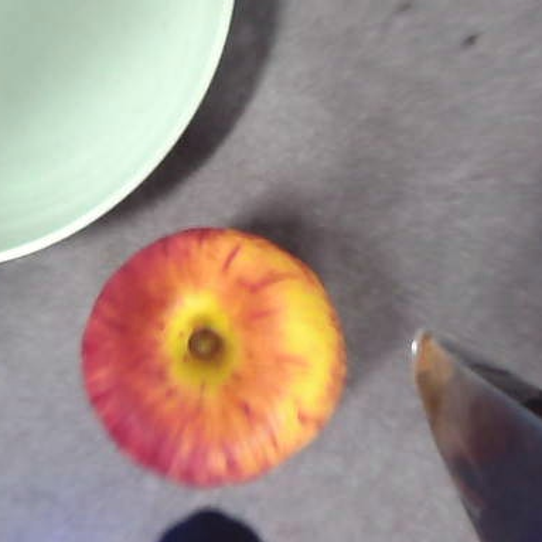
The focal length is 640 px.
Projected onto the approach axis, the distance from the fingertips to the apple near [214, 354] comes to 2.4 centimeters.
